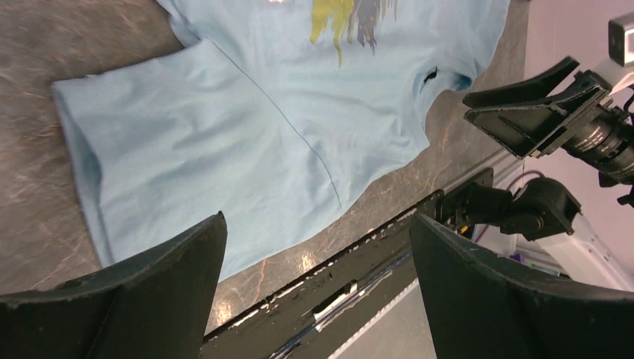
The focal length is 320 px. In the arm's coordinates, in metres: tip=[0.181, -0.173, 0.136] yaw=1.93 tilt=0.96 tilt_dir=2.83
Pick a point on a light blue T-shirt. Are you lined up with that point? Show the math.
Light blue T-shirt: pixel (252, 127)
Going straight down, the gripper lands at: (207, 183)
Gap right in the image ≈ 0.039 m
Gap up in the image ≈ 0.040 m
Image right, in the arm's axes = (cos(yaw), sin(yaw)) = (cos(1.93), sin(1.93)) = (-0.352, 0.936)
Image up, in the arm's axes = (-sin(yaw), cos(yaw)) = (-0.936, -0.352)
Move = gap right · image right + gap up · image up = 0.039 · (-0.352, 0.936) + 0.040 · (-0.936, -0.352) = (-0.051, 0.022) m
Target = tip + move = (0.181, -0.173) + (-0.051, 0.022) = (0.130, -0.151) m
Length of the move = √((-0.051)² + 0.022²) = 0.056 m
Lined up (within 0.02 m)? 0.056 ≥ 0.02, so no
